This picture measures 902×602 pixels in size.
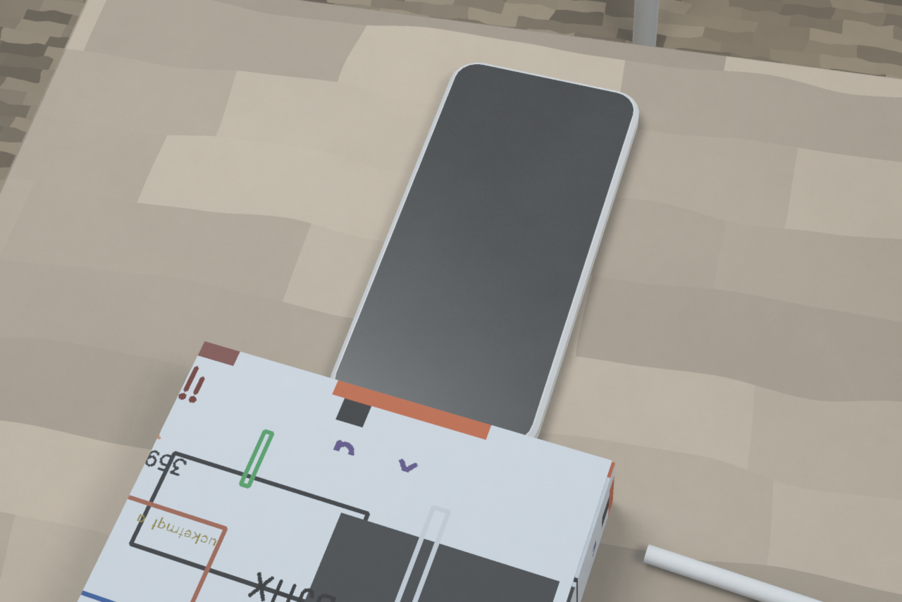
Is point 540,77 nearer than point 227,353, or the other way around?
point 227,353

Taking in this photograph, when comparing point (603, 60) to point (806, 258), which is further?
point (603, 60)

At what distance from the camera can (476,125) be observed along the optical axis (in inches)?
20.67

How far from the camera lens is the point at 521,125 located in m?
0.52

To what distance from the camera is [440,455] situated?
43.6 cm

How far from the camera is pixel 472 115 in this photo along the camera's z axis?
52.7 cm

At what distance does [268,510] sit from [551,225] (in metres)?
0.14

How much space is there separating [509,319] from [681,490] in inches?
3.14

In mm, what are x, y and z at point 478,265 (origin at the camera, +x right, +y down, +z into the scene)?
(9, -12, 496)

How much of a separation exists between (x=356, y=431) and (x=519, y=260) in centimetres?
9.2

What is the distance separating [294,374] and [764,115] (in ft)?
0.66

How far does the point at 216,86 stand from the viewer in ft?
1.82

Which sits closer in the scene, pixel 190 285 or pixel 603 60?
pixel 190 285

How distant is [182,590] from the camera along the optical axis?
0.42m

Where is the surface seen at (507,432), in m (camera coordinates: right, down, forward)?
(0.017, 0.040, 0.438)

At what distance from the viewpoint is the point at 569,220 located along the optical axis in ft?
1.65

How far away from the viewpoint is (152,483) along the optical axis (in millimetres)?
438
